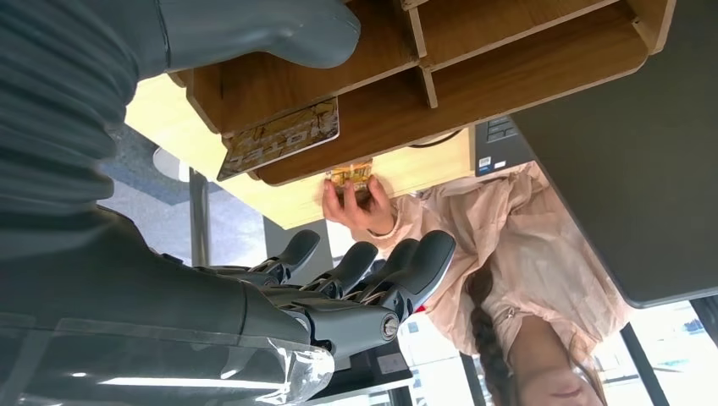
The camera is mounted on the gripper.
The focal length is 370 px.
Prompt: Depth comparison between the gold card at (349, 177) and the point at (279, 139): which is farther?
Response: the gold card

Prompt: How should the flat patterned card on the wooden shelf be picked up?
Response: Grip it gently by its edges.

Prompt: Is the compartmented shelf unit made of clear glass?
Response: No, the shelf unit has a brown wooden appearance.

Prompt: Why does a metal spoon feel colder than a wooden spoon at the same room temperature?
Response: Metal conducts heat away from the skin faster than wood does.

Prompt: is the camera less than 2.8 in away from the surface at (623, 263)
Yes or no?
Response: no

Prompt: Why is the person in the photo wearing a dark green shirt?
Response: The shirt is actually pale pink.

